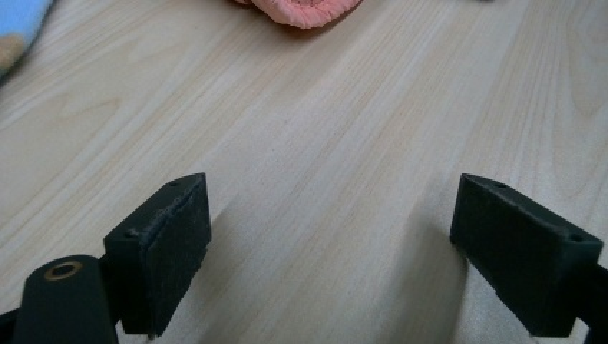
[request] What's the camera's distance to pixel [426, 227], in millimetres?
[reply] 105 mm
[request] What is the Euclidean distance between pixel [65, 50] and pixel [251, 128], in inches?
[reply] 4 in
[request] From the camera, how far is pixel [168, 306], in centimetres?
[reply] 7 cm
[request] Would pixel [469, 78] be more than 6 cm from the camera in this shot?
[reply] Yes
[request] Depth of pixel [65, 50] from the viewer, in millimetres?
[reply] 144 mm
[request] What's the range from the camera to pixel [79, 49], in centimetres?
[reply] 14 cm
